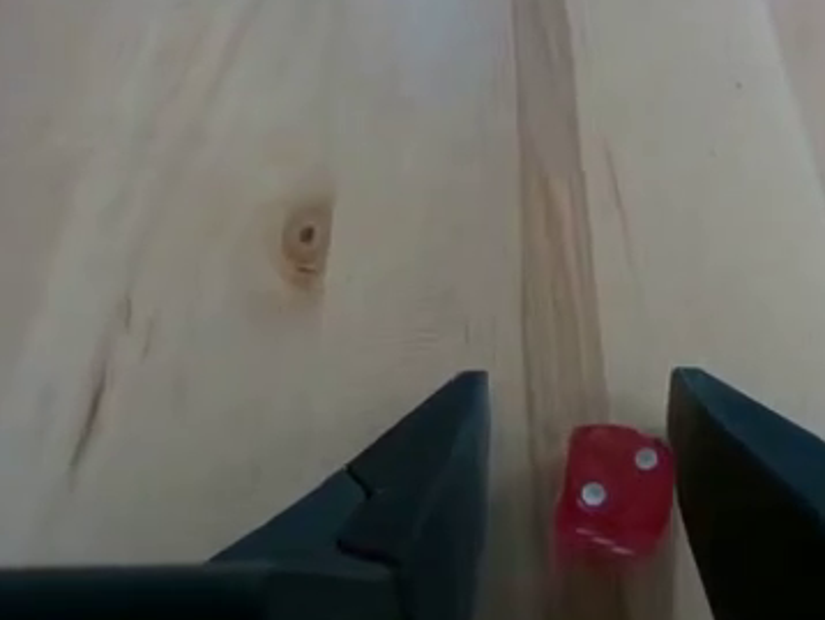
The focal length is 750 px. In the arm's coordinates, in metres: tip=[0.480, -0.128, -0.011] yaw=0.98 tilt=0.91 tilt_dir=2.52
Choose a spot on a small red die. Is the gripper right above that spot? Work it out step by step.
Small red die: at (611, 492)
Spot straight below the gripper: (593, 414)
Gap right in the image ≈ 0.000 m
Gap up in the image ≈ -0.014 m
Image right, in the arm's axes = (cos(yaw), sin(yaw)) = (cos(0.98), sin(0.98)) = (0.557, 0.830)
Image up, in the arm's axes = (-sin(yaw), cos(yaw)) = (-0.830, 0.557)
Move = gap right × image right + gap up × image up = 0.000 × (0.557, 0.830) + (-0.014) × (-0.830, 0.557) = (0.012, -0.008) m
Goal = tip + move = (0.480, -0.128) + (0.012, -0.008) = (0.492, -0.136) m
Distance to move = √(0.012² + (-0.008)²) = 0.014 m
Lined up (within 0.02 m)? 0.014 < 0.02, so yes
